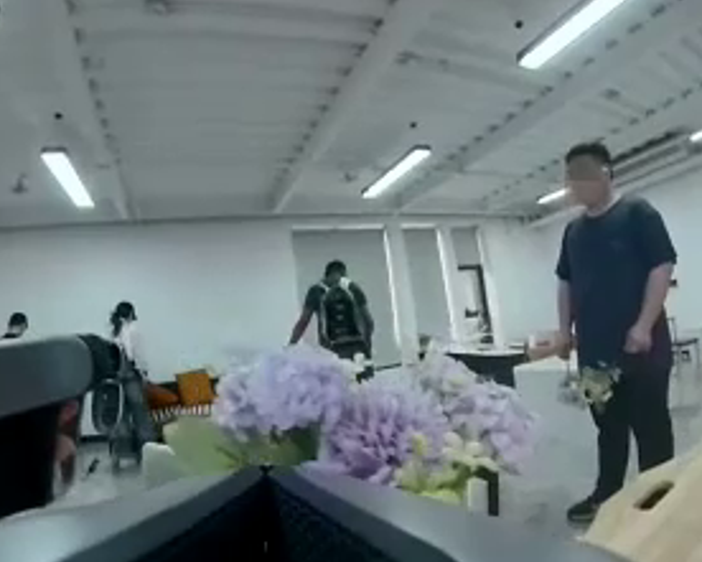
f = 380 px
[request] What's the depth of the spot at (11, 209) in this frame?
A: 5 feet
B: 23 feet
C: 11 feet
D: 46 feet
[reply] C
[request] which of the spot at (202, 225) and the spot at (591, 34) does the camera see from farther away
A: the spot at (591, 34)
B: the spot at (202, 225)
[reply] B
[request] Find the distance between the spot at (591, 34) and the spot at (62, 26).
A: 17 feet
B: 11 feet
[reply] B
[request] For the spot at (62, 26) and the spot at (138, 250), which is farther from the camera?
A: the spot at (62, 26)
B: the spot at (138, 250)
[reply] B
